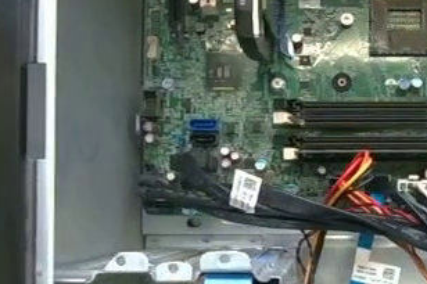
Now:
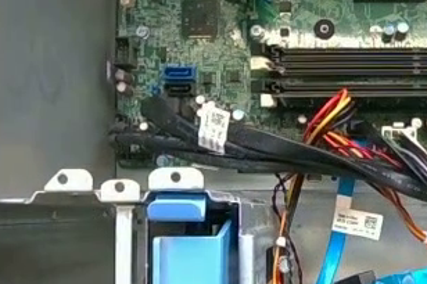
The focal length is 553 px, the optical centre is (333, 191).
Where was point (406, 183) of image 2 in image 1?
[423, 239]
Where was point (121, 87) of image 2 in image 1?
[149, 139]
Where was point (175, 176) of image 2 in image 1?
[224, 258]
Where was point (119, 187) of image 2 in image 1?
[173, 268]
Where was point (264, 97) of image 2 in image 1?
[286, 151]
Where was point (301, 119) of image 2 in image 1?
[320, 170]
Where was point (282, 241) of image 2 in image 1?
out of view
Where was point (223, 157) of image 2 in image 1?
[253, 215]
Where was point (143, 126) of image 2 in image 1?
[170, 176]
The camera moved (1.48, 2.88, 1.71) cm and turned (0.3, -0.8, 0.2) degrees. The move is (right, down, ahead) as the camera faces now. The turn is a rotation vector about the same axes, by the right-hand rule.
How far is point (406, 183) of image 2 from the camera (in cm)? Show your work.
In image 1: (423, 239)
Lens distortion: small
Without the rotation = (423, 239) rotated by (-0.3, 0.8, -0.2) degrees = (431, 242)
Disparity in y = 242 - 183 = 59 px
Pixels from centre = 242 - 191 = 51 px
Depth = (focal length * move down - pixels from centre * move ahead) / disparity = (553 * 2.88 - 51 * 1.71) / 59 = (1592.64 - 87.21) / 59 = 1505.43 / 59 = 25.5 cm
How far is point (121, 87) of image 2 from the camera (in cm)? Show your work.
In image 1: (149, 139)
Lens distortion: small
Without the rotation = (149, 139) rotated by (-0.3, 0.8, -0.2) degrees = (157, 143)
Disparity in y = 143 - 87 = 56 px
Pixels from centre = 143 - 191 = -48 px
Depth = (focal length * move down - pixels from centre * move ahead) / disparity = (553 * 2.88 - (-48) * 1.71) / 56 = (1592.64 - (-82.08)) / 56 = 1674.72 / 56 = 29.9 cm
